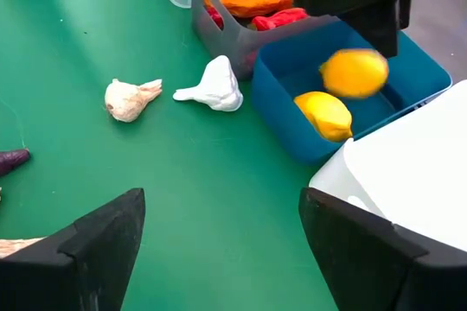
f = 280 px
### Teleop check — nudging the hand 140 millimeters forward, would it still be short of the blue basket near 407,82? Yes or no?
Yes

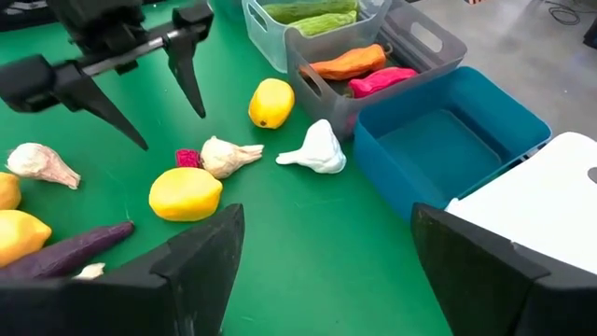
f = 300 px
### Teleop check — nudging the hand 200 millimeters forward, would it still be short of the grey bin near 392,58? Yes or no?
Yes

